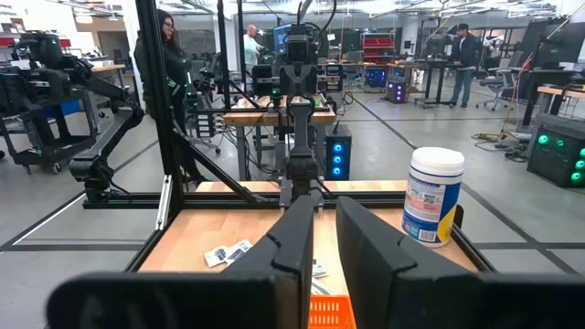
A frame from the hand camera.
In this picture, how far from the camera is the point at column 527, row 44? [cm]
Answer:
302.7
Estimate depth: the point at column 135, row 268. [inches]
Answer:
23.1
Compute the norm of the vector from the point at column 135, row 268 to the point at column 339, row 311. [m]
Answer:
0.404
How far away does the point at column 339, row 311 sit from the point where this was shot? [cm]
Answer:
47.8
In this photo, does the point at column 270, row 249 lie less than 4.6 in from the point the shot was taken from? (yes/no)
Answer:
Yes
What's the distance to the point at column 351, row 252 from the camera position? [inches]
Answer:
3.4
